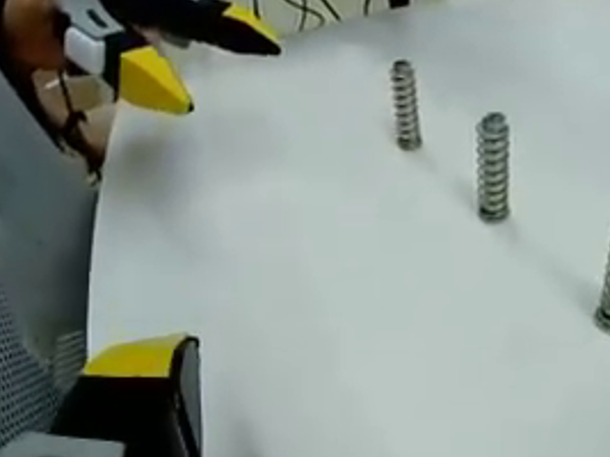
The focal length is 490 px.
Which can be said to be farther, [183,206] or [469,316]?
[183,206]

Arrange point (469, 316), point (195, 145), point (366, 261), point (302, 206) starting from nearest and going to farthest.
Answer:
1. point (469, 316)
2. point (366, 261)
3. point (302, 206)
4. point (195, 145)

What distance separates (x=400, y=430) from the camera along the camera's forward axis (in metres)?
0.165

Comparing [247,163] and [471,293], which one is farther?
[247,163]

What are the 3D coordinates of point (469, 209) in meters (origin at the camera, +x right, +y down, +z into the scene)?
(0.088, -0.010, 0.249)

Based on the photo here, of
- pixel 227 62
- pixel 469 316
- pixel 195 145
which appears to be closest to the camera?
pixel 469 316

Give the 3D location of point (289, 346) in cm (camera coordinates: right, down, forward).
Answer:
(-0.9, 5.1, 20.9)

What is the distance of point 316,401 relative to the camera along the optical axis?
184mm

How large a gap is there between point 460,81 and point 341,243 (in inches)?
8.34

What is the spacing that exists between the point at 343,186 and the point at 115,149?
0.235 meters

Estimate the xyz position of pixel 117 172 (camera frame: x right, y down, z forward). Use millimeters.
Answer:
(-156, -38, 375)

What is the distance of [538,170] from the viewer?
0.261 m

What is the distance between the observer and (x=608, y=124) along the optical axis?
0.915ft

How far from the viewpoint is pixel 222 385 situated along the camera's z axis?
0.200m

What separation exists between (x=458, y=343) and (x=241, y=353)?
0.094 metres

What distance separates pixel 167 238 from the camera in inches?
11.42

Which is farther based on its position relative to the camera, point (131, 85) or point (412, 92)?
point (412, 92)

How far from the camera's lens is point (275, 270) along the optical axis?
9.74 inches

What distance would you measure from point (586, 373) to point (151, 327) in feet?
0.646

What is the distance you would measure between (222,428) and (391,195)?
160 mm

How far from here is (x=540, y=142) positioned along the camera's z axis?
281 mm

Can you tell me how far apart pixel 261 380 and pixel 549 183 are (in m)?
0.188

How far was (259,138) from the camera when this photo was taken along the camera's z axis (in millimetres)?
365
